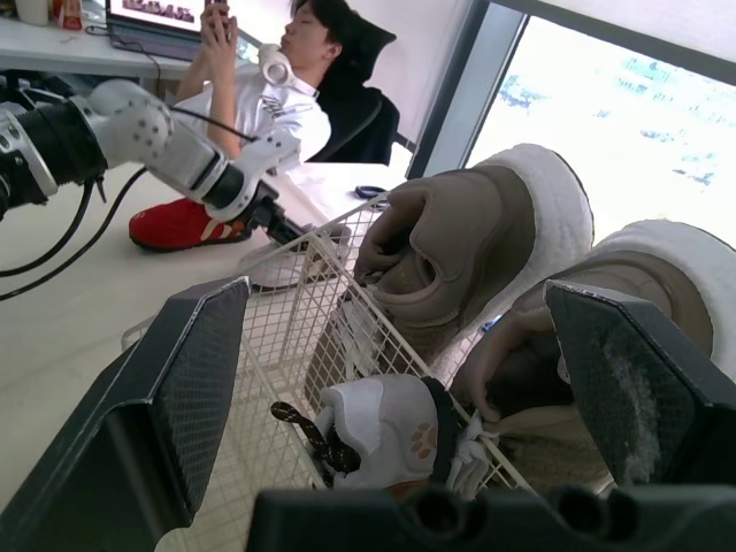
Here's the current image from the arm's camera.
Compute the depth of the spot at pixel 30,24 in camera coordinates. Approx. 114.0 centimetres.
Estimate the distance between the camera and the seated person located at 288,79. Approx. 118.4 centimetres.
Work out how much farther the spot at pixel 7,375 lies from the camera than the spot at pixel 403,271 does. Approx. 10.0 centimetres.
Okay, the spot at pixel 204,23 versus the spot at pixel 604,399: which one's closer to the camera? The spot at pixel 604,399.
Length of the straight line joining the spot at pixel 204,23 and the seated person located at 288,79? Approx. 24.8 centimetres.
